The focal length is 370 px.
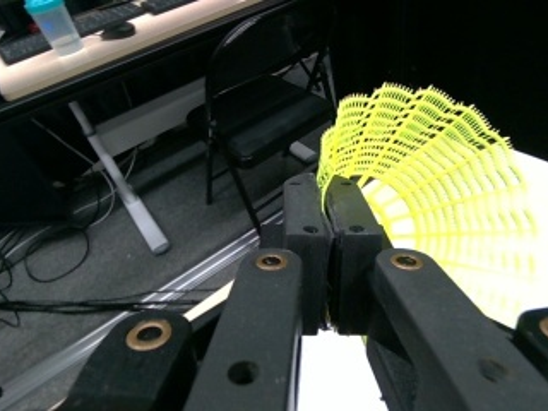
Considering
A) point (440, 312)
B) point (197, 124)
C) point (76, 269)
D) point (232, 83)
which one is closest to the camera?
point (440, 312)

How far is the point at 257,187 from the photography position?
5.310 feet

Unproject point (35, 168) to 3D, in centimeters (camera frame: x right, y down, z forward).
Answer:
(-83.1, -12.9, 133.2)

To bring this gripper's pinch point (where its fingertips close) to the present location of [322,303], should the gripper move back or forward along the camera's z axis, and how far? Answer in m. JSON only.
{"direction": "back", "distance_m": 0.023}

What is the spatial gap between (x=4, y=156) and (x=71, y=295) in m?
0.538

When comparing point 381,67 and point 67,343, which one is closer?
point 67,343

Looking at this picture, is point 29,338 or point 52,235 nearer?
point 29,338

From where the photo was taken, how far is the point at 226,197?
5.363 ft

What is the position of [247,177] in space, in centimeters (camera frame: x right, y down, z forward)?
(-11.6, -12.7, 167.7)

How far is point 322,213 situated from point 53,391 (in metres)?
1.366

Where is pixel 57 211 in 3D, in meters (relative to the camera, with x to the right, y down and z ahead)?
(-0.849, 0.023, 1.499)

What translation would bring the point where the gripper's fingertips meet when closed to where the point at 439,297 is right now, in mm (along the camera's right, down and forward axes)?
(13, 14, -48)

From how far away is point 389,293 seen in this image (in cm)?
6.8

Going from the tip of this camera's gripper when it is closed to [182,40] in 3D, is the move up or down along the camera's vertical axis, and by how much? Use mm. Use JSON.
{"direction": "up", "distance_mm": 424}

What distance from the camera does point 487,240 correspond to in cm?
14.5

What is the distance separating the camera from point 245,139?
1.140m

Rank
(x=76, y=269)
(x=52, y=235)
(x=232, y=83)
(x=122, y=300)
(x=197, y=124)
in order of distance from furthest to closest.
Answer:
(x=52, y=235) > (x=76, y=269) > (x=122, y=300) > (x=197, y=124) > (x=232, y=83)

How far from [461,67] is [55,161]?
171.8 centimetres

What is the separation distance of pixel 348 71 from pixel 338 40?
0.415 ft

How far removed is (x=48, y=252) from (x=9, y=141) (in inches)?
20.78

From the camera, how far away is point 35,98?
83.0cm

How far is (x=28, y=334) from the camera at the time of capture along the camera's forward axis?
132.0 cm

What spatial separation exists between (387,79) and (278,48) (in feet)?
1.986

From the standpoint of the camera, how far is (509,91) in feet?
3.768

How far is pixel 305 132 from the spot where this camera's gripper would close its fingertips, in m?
1.111

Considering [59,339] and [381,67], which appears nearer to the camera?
[59,339]

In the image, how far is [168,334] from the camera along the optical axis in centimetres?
6.1
